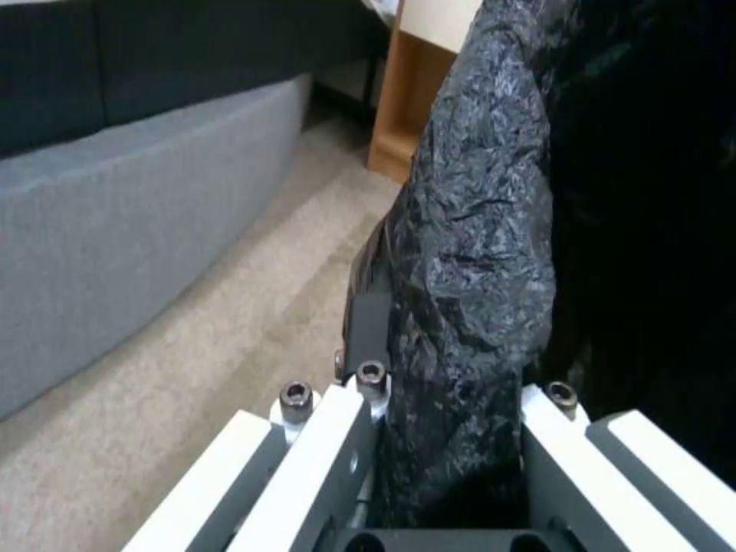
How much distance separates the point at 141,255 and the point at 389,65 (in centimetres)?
68.5

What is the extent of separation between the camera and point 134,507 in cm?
33.1

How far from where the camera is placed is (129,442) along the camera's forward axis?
36.8cm

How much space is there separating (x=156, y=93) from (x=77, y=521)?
326 mm

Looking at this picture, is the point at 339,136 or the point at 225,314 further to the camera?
the point at 339,136

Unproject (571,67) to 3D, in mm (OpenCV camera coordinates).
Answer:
(81, -64, 150)

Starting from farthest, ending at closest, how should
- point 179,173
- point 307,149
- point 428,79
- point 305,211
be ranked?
point 428,79, point 307,149, point 305,211, point 179,173

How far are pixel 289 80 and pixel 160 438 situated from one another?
515 mm

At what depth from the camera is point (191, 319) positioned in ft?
1.625

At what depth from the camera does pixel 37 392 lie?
366 mm

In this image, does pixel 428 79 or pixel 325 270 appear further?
pixel 428 79

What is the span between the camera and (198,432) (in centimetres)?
39.5

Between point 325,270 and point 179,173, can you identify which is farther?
point 325,270

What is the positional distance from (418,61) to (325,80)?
35.2cm

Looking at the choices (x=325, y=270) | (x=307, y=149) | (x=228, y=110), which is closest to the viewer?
(x=228, y=110)

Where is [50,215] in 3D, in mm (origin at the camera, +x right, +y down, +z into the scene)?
(-281, -41, 324)

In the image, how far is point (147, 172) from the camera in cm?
40.3

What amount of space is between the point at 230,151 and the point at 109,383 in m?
0.275

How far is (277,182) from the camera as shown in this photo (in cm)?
77.4

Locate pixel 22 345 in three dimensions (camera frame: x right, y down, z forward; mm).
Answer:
(-319, 46, 338)

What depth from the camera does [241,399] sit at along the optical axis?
43.6 centimetres

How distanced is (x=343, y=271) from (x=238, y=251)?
0.178 metres

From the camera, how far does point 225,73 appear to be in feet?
1.678
